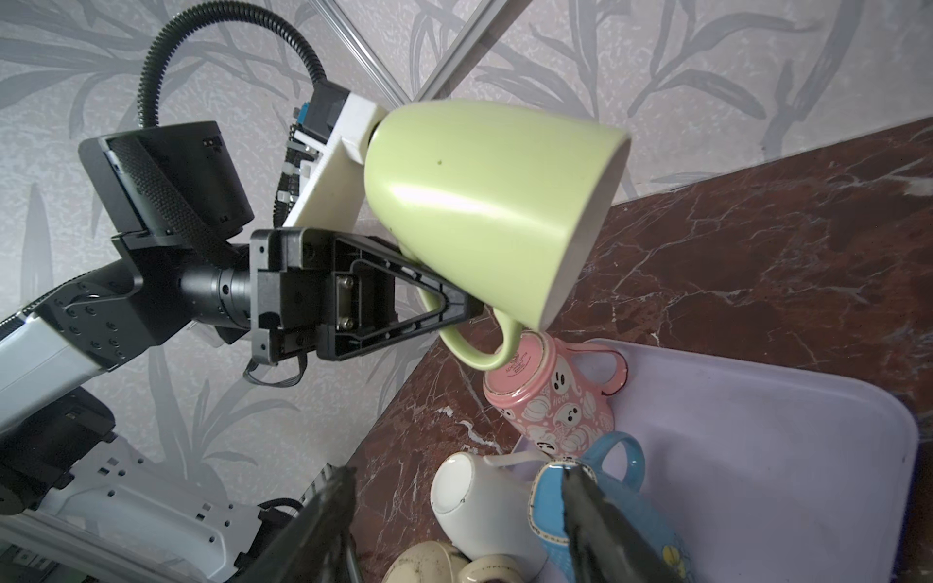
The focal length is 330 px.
**Question:** Does `assert z(the mug handle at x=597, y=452) >= z(the green mug at x=493, y=180)` pass, with z the distance along the camera's optical axis?
**Answer:** yes

**Question:** Tearing strips off a print of this image starting at its top, which of the green mug at x=493, y=180 or the white mug at x=477, y=494 is torn away first?
**Answer:** the green mug

